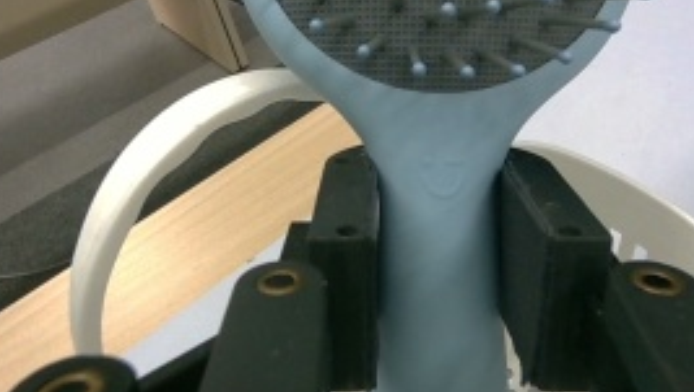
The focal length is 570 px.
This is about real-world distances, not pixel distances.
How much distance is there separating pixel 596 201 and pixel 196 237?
0.801 feet

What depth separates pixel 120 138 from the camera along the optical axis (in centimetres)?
159.6

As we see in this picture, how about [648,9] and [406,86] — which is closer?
[406,86]

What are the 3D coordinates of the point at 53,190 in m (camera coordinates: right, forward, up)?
(-0.747, 1.494, 0.016)

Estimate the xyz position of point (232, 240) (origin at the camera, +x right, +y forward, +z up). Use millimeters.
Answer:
(-65, 332, -25)

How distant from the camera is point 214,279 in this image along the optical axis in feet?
1.032

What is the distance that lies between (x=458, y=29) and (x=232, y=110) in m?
0.047

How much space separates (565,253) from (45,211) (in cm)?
156.7

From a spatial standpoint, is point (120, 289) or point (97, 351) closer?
point (97, 351)

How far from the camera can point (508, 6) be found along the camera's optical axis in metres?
0.084

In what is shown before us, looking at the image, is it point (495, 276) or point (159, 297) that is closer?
point (495, 276)

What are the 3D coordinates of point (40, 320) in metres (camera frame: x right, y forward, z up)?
(-0.165, 0.323, -0.067)

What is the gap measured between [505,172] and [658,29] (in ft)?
1.104

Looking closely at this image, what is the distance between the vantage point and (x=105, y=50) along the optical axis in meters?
1.973

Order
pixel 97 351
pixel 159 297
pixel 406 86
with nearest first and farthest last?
1. pixel 406 86
2. pixel 97 351
3. pixel 159 297

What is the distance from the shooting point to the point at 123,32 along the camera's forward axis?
204.3cm

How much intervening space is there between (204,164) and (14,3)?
1.801ft

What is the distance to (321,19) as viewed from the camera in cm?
8.7

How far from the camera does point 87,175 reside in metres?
1.513

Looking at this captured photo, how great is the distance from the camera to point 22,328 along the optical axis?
32.2 centimetres

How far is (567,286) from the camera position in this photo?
0.249 ft

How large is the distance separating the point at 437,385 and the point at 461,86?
0.163 feet

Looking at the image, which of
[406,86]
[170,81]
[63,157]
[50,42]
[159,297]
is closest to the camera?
[406,86]
